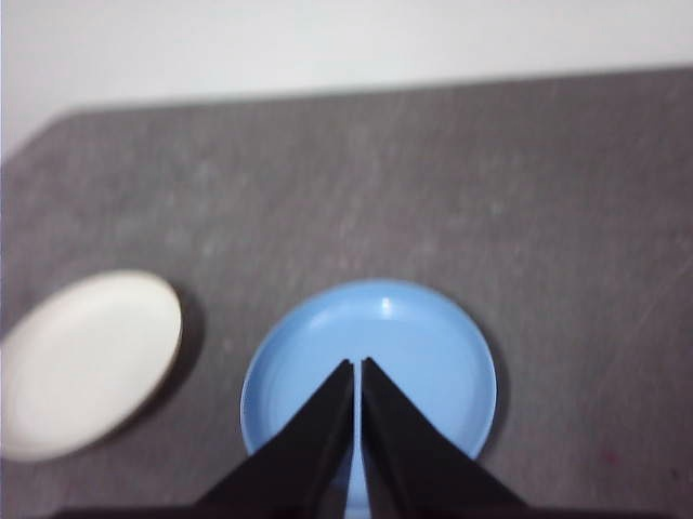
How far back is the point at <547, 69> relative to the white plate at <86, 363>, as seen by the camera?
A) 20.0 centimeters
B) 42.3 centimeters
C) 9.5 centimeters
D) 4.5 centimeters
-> A
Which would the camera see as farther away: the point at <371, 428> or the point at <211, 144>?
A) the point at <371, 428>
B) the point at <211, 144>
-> B
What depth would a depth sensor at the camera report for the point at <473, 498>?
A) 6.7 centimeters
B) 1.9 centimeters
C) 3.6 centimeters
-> A
